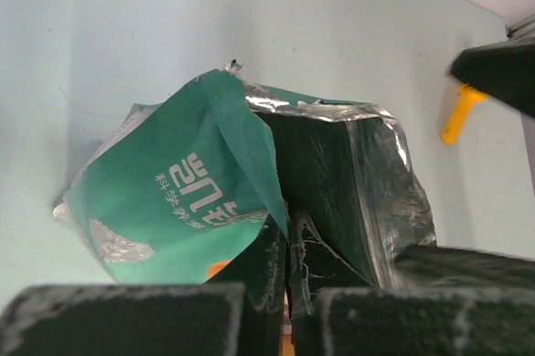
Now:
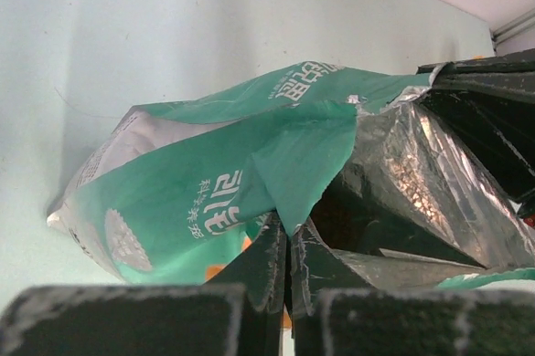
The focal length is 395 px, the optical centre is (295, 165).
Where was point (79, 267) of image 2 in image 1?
[79, 265]
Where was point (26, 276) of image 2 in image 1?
[26, 275]
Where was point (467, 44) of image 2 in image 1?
[481, 40]
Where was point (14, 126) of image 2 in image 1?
[17, 126]
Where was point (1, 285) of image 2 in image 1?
[4, 287]
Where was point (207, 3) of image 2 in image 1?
out of view
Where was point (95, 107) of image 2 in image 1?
[99, 107]
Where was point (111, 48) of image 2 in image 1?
[115, 46]
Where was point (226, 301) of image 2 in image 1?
on the gripper
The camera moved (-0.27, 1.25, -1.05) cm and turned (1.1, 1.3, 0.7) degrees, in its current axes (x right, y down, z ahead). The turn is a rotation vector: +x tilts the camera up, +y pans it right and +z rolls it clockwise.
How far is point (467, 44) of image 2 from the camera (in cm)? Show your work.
Match in image 1: (481, 40)
Lens distortion: small
Corrected for the turn = (481, 40) rotated by (-1.1, -1.3, -0.7) degrees = (468, 47)
Disparity in y = 47 − 44 = 3 px, too small to triangulate
Depth by eye ≈ 89.7 cm
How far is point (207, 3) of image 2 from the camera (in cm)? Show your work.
Match in image 1: out of view, so can't triangulate
Depth by eye ≈ 56.5 cm
